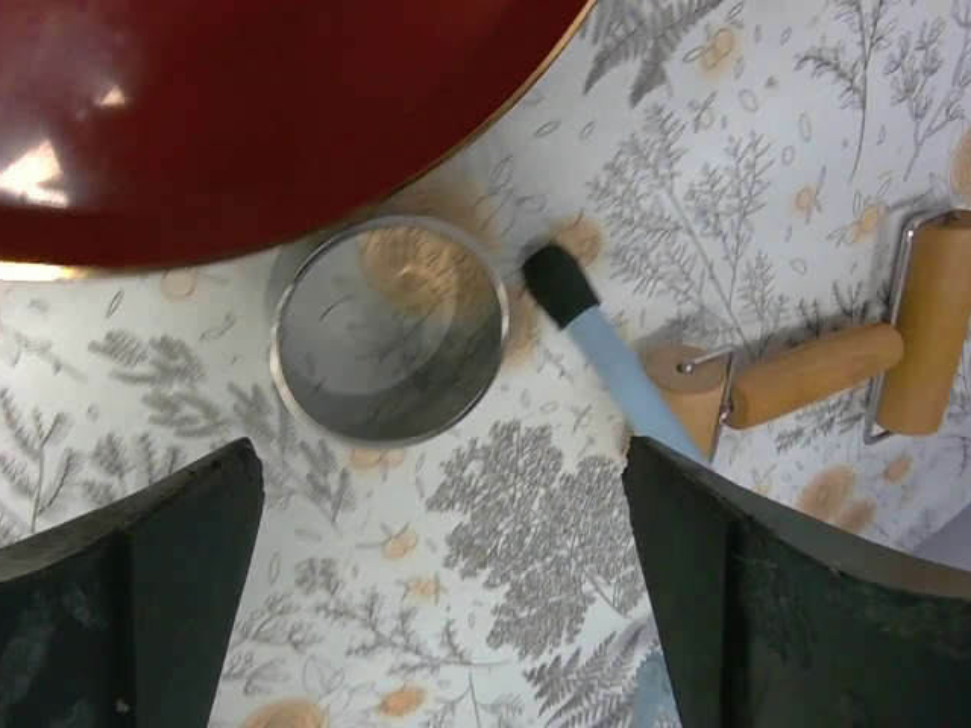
**Question:** Suppose a camera move to centre the wooden roller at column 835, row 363 is too small. Which side of centre will the wooden roller still be on, left or right?
**Answer:** Right

**Question:** If this photo were placed immediately to the right of another photo, would the wooden roller be closer to the join than to this photo's outer edge?
**Answer:** No

